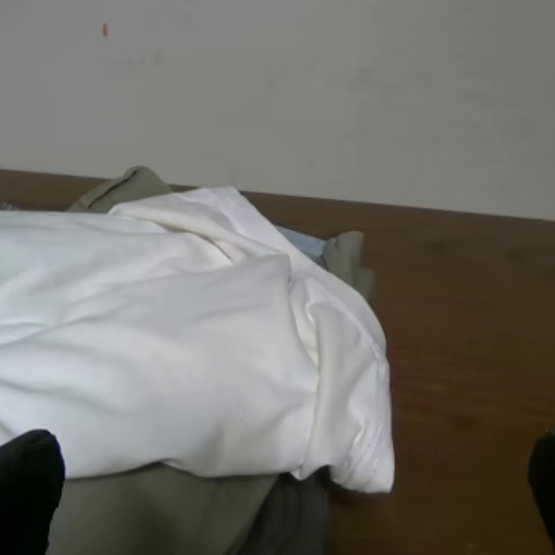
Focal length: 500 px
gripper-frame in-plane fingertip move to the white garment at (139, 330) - Left 2.7 inches; down 1.6 inches.
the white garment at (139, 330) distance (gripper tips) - 5.4 inches.
